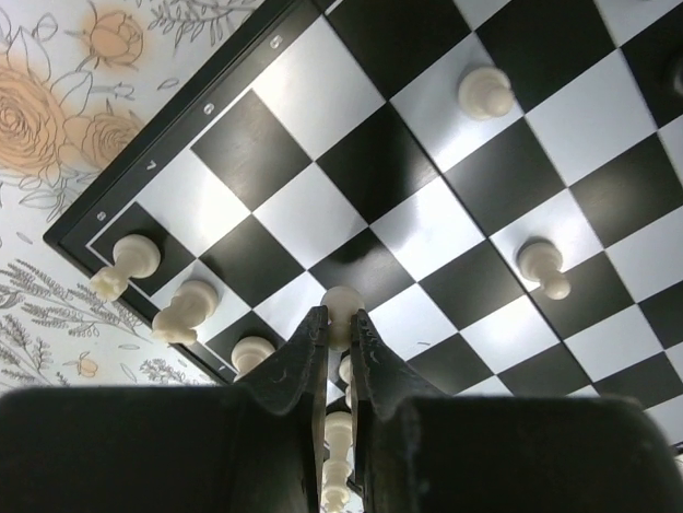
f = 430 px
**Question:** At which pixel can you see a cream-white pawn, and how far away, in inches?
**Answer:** x=342, y=303, 5.8 inches

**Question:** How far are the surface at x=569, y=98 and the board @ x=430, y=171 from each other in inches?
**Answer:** 1.9

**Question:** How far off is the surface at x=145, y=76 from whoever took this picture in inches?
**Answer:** 6.1

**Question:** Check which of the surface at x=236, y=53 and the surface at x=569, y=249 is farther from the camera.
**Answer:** surface at x=569, y=249

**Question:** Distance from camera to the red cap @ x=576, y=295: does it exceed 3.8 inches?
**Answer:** Not in frame

